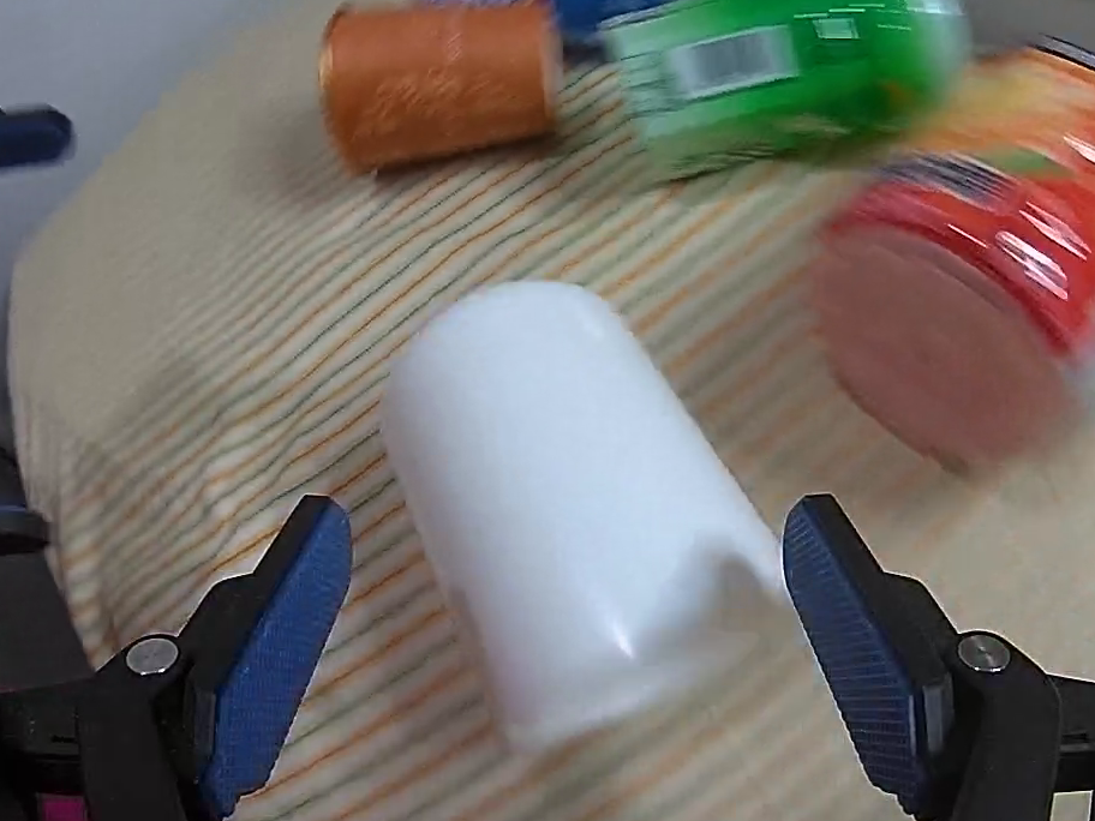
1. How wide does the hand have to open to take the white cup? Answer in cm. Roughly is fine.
7
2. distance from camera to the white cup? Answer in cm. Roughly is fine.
14
